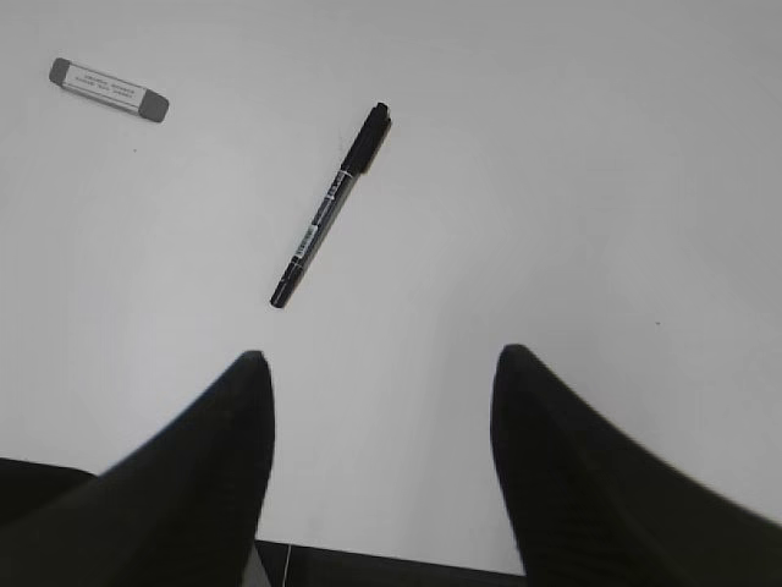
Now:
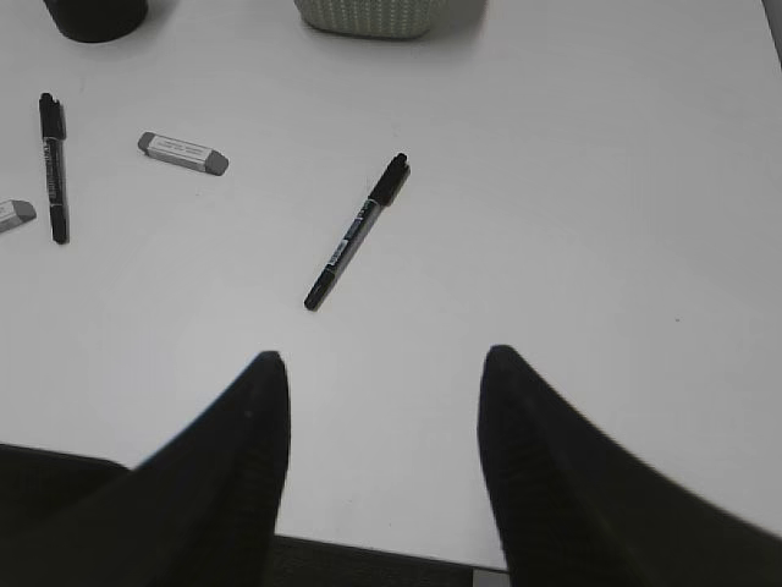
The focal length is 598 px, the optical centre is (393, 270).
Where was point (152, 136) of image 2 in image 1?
[66, 65]
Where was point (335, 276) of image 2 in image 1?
[303, 269]
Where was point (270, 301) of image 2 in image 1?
[232, 295]
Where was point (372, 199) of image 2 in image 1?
[345, 171]
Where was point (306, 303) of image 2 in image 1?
[272, 302]
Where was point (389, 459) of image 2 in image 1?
[358, 467]
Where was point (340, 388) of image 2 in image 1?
[310, 395]
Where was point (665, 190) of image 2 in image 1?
[676, 160]
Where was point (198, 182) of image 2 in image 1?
[131, 131]
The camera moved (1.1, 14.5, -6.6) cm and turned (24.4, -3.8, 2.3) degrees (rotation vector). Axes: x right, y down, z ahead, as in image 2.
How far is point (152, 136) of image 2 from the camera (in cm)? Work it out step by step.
Match in image 1: (66, 65)
Lens distortion: small
Without the rotation = (66, 65) rotated by (-24.4, 3.8, -2.3) degrees = (127, 341)
Parallax in y = 341 - 136 = 205 px
Pixels from centre = 341 - 270 = 71 px
Depth = (focal length * move down - pixels from centre * move ahead) / parallax = (598 * 14.5 - 71 * (-6.6)) / 205 = (8671 - (-468.6)) / 205 = 9139.6 / 205 = 44.6 cm
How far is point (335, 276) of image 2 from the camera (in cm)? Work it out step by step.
Match in image 1: (303, 269)
Lens distortion: small
Without the rotation = (303, 269) rotated by (-24.4, 3.8, -2.3) degrees = (343, 542)
Parallax in y = 542 - 276 = 266 px
Pixels from centre = 542 - 270 = 272 px
Depth = (focal length * move down - pixels from centre * move ahead) / parallax = (598 * 14.5 - 272 * (-6.6)) / 266 = (8671 - (-1795.2)) / 266 = 10466.2 / 266 = 39.3 cm
